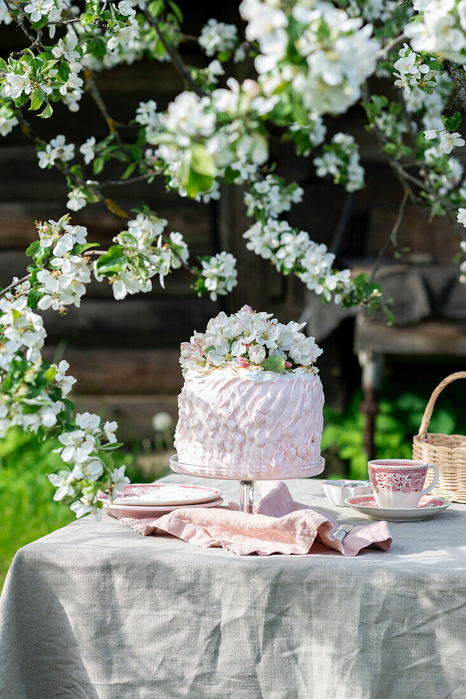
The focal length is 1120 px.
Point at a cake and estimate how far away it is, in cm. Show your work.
Pixel: (249, 397)
Endpoints: (249, 475), (252, 310)
Size in the image = √((252 − 249)² + (475 − 310)²) = 165 px
True size ≈ 22.7 cm
Depth = focal length × true size ÷ size in the image = 1120 × 22.7 ÷ 165 = 154.1 cm
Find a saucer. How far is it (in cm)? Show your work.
Pixel: (398, 515)
Endpoints: (346, 503), (445, 509)
Size in the image = √((445 − 346)² + (509 − 503)²) = 99 px
True size ≈ 14.5 cm
Depth = focal length × true size ÷ size in the image = 1120 × 14.5 ÷ 99 = 164.0 cm
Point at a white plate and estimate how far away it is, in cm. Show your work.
Pixel: (164, 494)
Endpoints: (101, 498), (221, 493)
Size in the image = √((221 − 101)² + (498 − 493)²) = 120 px
True size ≈ 18.4 cm
Depth = focal length × true size ÷ size in the image = 1120 × 18.4 ÷ 120 = 171.7 cm
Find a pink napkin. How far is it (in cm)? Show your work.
Pixel: (264, 527)
Endpoints: (121, 518), (390, 533)
Size in the image = √((390 − 121)² + (533 − 518)²) = 269 px
True size ≈ 36.2 cm
Depth = focal length × true size ÷ size in the image = 1120 × 36.2 ÷ 269 = 150.7 cm
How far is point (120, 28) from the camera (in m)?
1.669
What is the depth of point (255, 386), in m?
1.524
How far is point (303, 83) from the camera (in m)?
1.038
